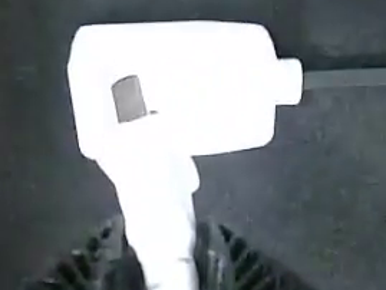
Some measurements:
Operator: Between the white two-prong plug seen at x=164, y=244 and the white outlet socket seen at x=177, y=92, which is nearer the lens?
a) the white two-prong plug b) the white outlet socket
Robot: a) the white two-prong plug
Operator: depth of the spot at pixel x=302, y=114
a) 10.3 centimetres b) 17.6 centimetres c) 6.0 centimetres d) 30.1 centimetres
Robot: b) 17.6 centimetres
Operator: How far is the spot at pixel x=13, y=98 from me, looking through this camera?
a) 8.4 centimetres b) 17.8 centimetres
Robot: b) 17.8 centimetres
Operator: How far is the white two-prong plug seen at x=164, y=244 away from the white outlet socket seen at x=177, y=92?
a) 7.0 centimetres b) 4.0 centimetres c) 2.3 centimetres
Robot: b) 4.0 centimetres
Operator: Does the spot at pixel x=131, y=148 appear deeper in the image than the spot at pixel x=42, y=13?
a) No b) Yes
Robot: a) No
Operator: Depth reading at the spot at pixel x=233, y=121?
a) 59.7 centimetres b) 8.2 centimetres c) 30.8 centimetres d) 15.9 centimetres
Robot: d) 15.9 centimetres
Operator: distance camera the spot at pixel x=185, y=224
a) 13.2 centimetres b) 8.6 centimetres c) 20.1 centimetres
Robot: a) 13.2 centimetres
